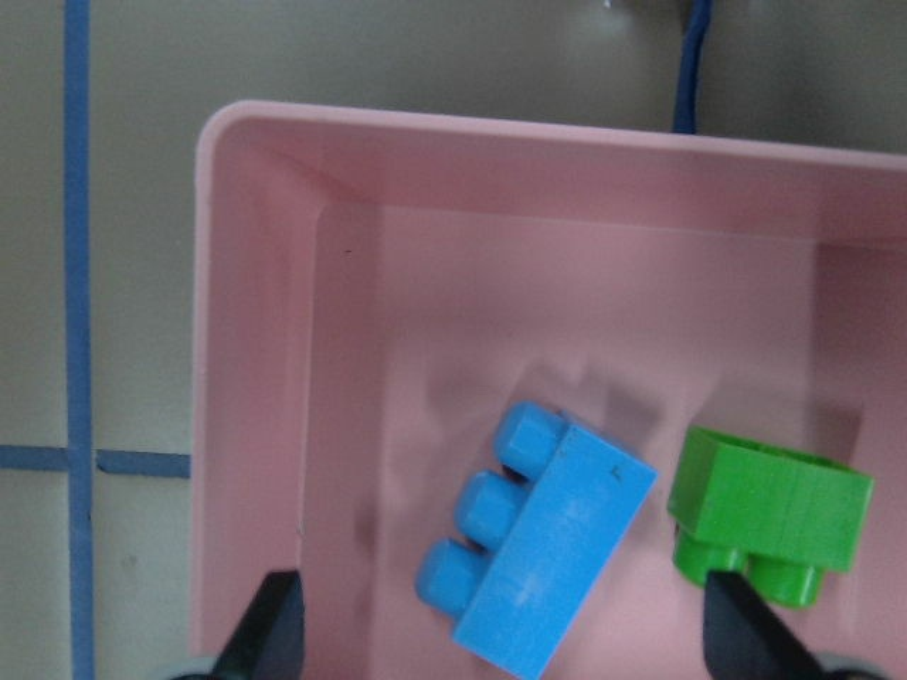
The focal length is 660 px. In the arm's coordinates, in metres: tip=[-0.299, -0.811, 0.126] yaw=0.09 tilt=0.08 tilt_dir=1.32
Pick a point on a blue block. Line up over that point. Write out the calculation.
Blue block: pixel (546, 531)
Where the gripper would land: (484, 480)
Offset right in the picture ≈ 0.021 m
Offset up in the picture ≈ -0.018 m
Picture right, in the arm's axes = (cos(yaw), sin(yaw)) = (cos(0.09), sin(0.09)) = (0.996, 0.090)
Picture up, in the arm's axes = (-sin(yaw), cos(yaw)) = (-0.090, 0.996)
Move = offset right × picture right + offset up × picture up = 0.021 × (0.996, 0.090) + (-0.018) × (-0.090, 0.996) = (0.023, -0.016) m
New position = tip + move = (-0.299, -0.811) + (0.023, -0.016) = (-0.276, -0.827) m
Distance to move = √(0.023² + (-0.016)²) = 0.028 m
Lined up before moving (within 0.02 m)? 0.028 ≥ 0.02, so no
